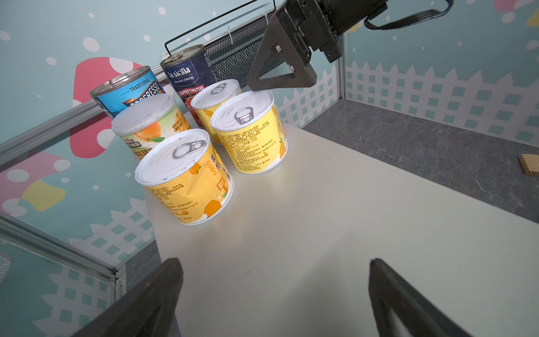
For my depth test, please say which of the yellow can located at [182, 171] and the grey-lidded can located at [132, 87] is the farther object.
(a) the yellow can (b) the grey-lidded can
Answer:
b
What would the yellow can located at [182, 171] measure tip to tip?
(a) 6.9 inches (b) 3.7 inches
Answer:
b
